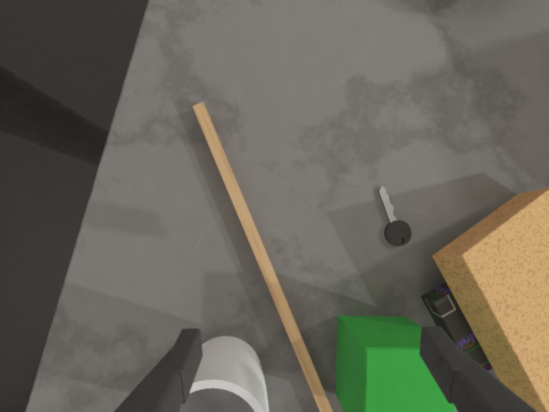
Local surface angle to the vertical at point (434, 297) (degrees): 0°
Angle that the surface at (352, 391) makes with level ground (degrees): 90°
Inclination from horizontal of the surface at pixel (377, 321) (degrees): 90°
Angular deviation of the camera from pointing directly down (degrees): 4°
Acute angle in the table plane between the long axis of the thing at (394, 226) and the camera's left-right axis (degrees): 80°
